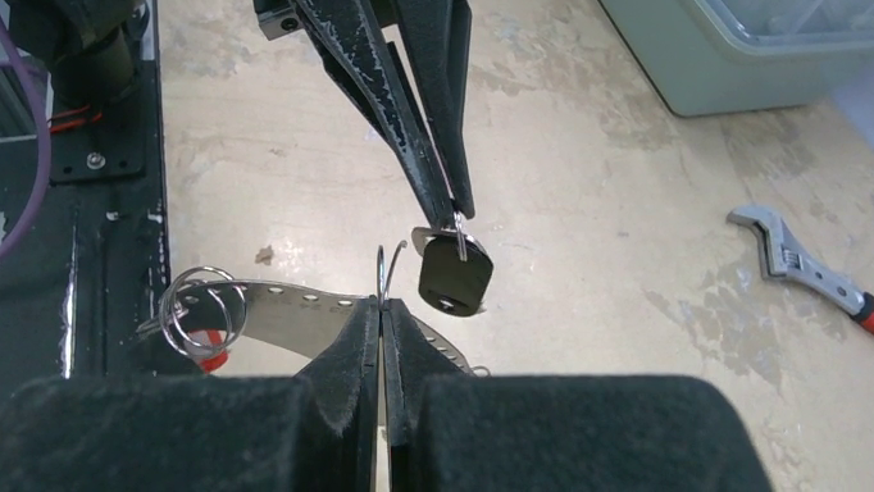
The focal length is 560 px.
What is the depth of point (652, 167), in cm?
52.6
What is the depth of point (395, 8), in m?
0.138
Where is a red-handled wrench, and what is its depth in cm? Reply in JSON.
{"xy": [788, 264], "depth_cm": 47.0}
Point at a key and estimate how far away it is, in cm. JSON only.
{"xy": [453, 286], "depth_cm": 17.3}
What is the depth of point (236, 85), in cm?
51.3
